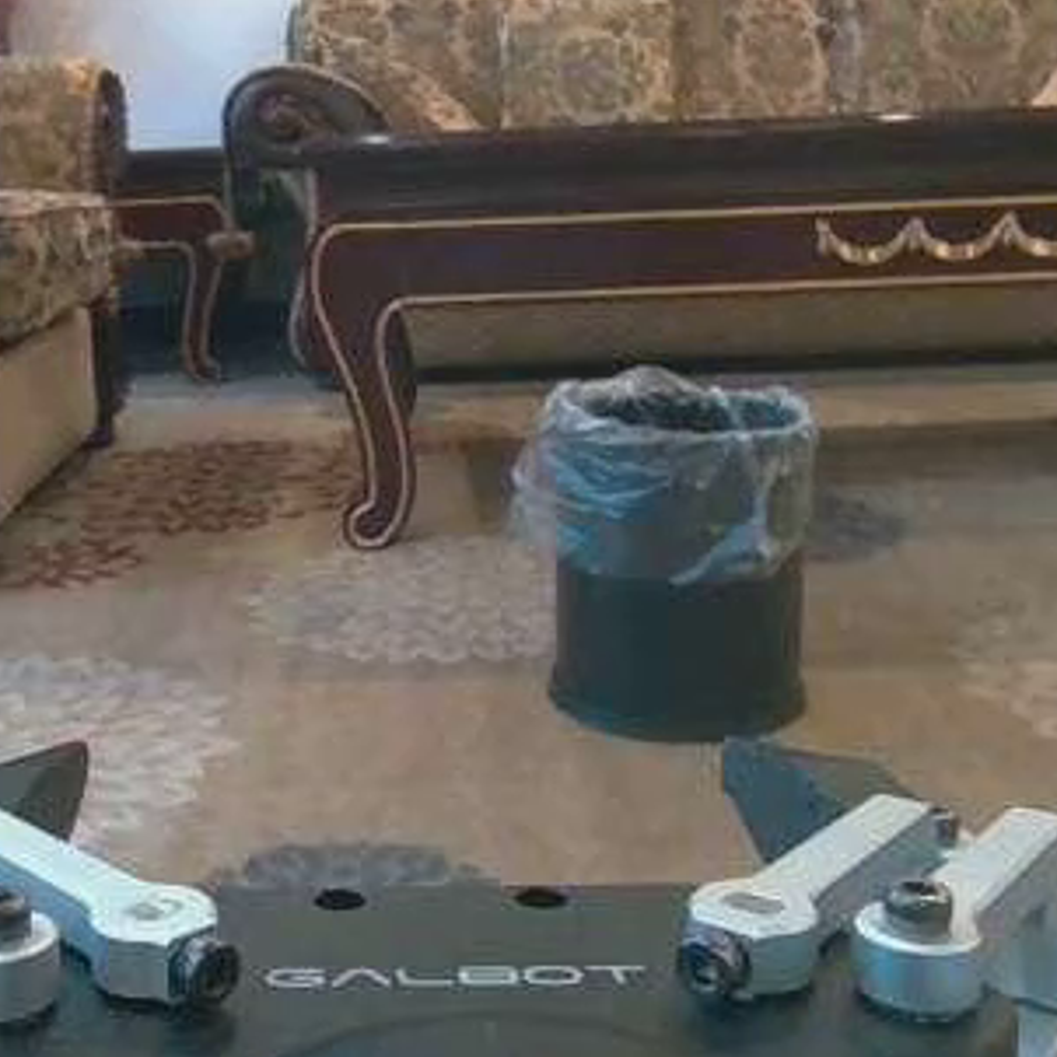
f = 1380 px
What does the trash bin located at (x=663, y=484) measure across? 20.7 cm
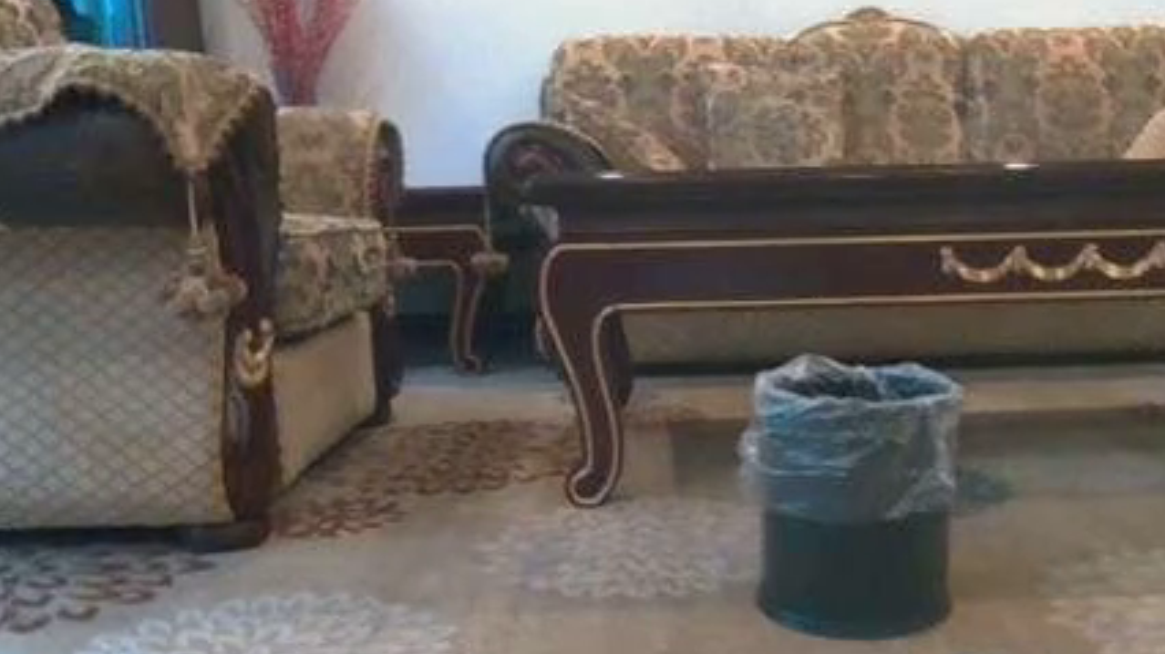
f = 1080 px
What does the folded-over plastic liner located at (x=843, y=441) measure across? 22.4 cm
